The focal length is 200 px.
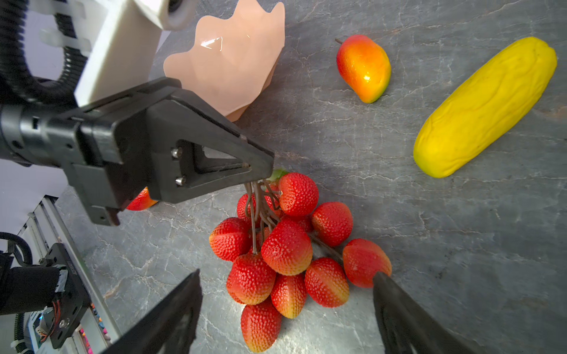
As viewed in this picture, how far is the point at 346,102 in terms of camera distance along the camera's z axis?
258mm

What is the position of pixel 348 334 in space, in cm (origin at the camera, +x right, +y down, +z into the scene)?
(5.4, 13.2, 17.1)

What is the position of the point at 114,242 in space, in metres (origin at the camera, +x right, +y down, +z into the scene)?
(-0.301, 0.118, 0.347)

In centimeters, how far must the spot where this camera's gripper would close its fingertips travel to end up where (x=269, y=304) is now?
10.2

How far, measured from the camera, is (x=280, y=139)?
0.916 feet

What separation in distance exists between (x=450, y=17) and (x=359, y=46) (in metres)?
0.127

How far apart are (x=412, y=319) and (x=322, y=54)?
32.1 cm

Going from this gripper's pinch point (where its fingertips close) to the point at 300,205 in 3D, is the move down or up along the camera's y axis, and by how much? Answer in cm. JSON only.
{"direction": "up", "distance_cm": 2.3}

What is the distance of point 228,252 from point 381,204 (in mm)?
151

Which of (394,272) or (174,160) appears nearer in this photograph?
(174,160)

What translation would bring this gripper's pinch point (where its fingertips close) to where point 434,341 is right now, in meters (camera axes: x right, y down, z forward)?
(0.047, -0.001, -0.033)

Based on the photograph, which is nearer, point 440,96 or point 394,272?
point 394,272

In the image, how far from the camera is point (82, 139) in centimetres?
9.5

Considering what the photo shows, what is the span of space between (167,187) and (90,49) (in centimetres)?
8.0

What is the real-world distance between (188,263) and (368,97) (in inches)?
11.82

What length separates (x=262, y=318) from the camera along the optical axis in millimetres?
168

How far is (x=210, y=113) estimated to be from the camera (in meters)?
0.143

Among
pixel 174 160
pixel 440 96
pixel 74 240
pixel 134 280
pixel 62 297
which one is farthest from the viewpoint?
pixel 74 240

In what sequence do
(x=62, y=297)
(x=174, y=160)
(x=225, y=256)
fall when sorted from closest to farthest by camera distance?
1. (x=174, y=160)
2. (x=225, y=256)
3. (x=62, y=297)

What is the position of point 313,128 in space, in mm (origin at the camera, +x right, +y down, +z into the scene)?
(36, -51, 264)

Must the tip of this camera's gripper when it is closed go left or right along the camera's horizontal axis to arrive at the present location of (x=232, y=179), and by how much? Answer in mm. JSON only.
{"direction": "left", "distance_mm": 38}

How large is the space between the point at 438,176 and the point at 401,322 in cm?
14.1

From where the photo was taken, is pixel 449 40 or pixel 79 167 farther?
pixel 449 40

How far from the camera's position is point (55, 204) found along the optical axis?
0.499m

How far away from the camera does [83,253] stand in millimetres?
372

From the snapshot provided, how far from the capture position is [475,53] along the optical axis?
0.704 ft

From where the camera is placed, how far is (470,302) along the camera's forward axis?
149 mm
